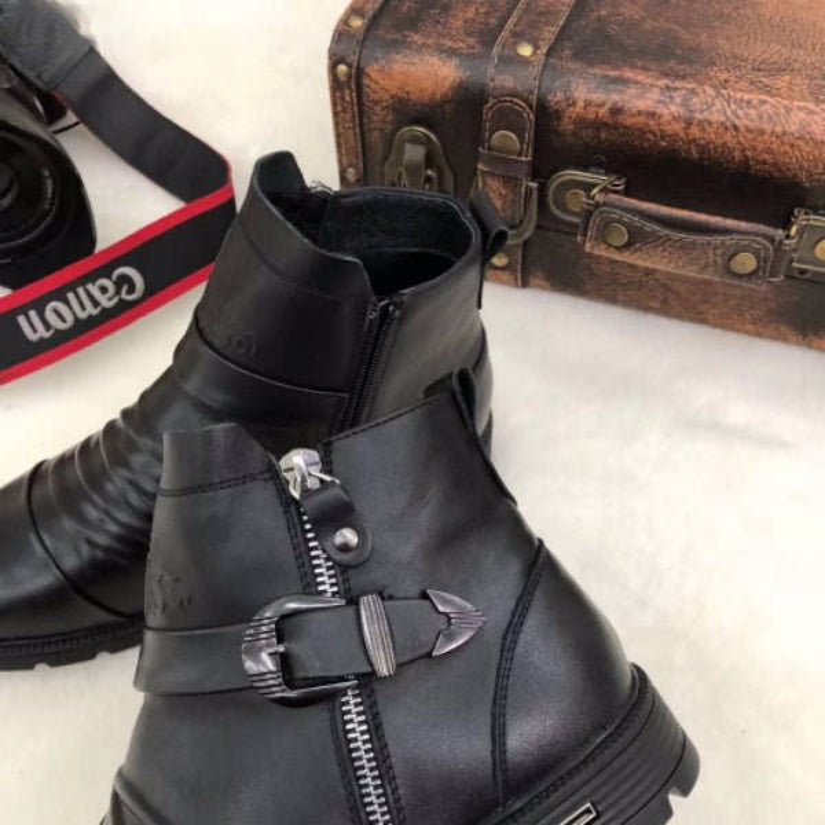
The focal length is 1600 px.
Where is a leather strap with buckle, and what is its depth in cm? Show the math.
Pixel: (305, 645)
Edge pixels: (138, 673), (481, 620)
Apparent size = √((481 − 138)² + (673 − 620)²) = 347 px
Real size ≈ 13.7 cm
Depth = focal length × real size / apparent size = 1600 × 13.7 / 347 = 63.2 cm
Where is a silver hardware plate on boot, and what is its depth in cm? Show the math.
Pixel: (272, 652)
Edge pixels: (283, 703), (285, 597)
Apparent size = √((285 − 283)² + (703 − 597)²) = 106 px
Real size ≈ 4.2 cm
Depth = focal length × real size / apparent size = 1600 × 4.2 / 106 = 63.4 cm
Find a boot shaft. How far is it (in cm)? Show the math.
Pixel: (347, 292)
Edge pixels: (212, 278), (479, 305)
Apparent size = √((479 − 212)² + (305 − 278)²) = 268 px
Real size ≈ 12.2 cm
Depth = focal length × real size / apparent size = 1600 × 12.2 / 268 = 72.8 cm
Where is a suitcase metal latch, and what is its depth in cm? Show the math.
Pixel: (578, 191)
Edge pixels: (547, 204), (623, 178)
Apparent size = √((623 − 547)² + (204 − 178)²) = 80 px
Real size ≈ 4.5 cm
Depth = focal length × real size / apparent size = 1600 × 4.5 / 80 = 90.0 cm
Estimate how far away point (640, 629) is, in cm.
83.0
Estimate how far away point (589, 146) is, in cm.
88.1
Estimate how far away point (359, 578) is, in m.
0.639
